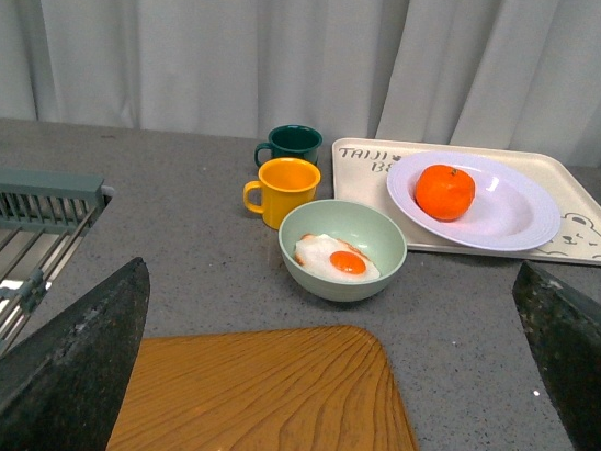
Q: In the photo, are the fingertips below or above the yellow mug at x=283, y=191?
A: The fingertips appear below the yellow mug at x=283, y=191 in the photo.
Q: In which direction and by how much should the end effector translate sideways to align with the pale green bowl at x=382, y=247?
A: It's 3.8 in to the right.
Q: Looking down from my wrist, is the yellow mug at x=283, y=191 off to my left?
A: Yes.
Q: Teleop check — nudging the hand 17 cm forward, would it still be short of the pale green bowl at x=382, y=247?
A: Yes.
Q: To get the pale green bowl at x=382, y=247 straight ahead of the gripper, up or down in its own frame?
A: Shift down.
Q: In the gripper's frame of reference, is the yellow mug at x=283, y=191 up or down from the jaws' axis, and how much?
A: Move the gripper 7.5 in down.
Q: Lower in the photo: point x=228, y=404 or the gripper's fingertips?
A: Point x=228, y=404 is lower in the photo.
